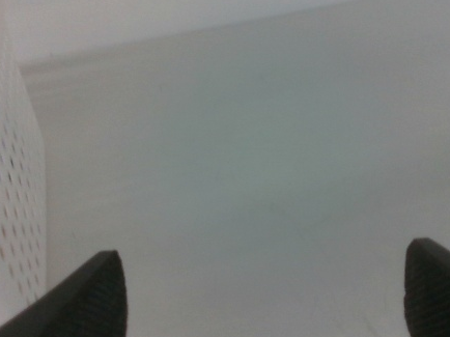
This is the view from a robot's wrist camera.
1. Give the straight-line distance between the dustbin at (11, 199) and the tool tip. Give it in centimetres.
about 22 cm
